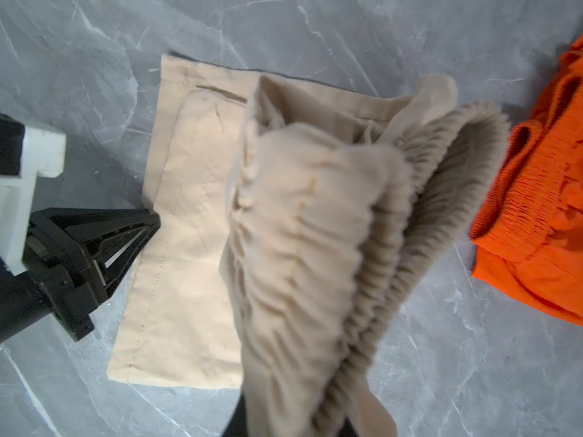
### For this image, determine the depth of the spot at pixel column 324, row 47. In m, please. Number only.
0.269

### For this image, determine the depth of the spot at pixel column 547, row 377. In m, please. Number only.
0.337

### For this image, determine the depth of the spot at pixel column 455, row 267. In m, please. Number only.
0.309

